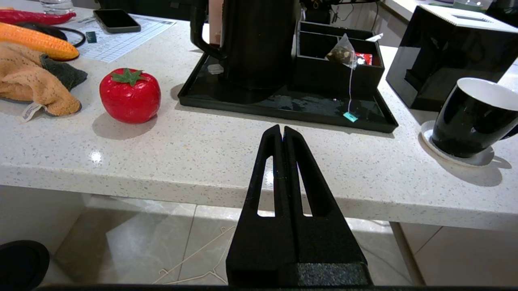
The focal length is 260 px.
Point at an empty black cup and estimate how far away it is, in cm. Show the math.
Location: (471, 117)
Opposite edges: (462, 158), (493, 83)
Size in the image = √((493 − 462)² + (158 − 83)²) = 81 px
Physical size ≈ 11.7 cm
Distance = focal length × physical size / size in the image = 260 × 11.7 / 81 = 37.6 cm
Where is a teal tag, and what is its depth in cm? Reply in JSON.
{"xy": [351, 117], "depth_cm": 43.3}
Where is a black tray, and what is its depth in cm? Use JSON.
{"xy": [283, 106], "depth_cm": 44.7}
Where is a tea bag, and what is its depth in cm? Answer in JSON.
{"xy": [340, 54], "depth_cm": 49.0}
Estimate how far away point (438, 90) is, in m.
0.49
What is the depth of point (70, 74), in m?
0.41
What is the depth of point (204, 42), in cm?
43.6
